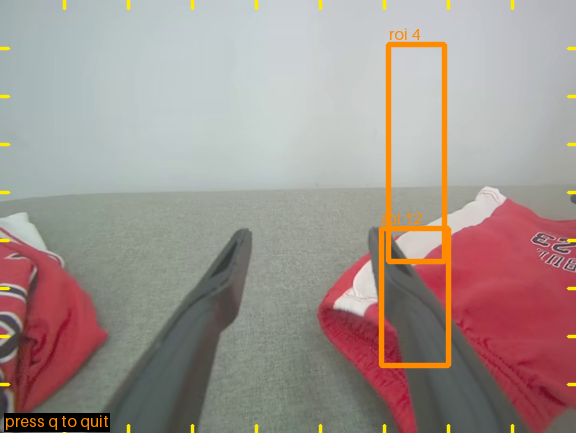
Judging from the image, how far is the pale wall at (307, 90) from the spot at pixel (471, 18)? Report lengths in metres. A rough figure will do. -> 0.29 metres
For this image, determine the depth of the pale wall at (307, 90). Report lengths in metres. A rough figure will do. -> 0.48 metres
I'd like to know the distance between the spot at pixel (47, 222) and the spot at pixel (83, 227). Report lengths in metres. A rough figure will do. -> 0.05 metres
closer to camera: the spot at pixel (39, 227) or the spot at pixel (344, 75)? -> the spot at pixel (39, 227)
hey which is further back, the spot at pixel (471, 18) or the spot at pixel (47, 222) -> the spot at pixel (471, 18)
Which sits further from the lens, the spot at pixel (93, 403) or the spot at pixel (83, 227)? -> the spot at pixel (83, 227)
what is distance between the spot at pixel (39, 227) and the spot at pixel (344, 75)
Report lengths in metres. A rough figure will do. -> 0.45 metres
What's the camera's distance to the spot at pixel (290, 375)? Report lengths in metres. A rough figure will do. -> 0.17 metres
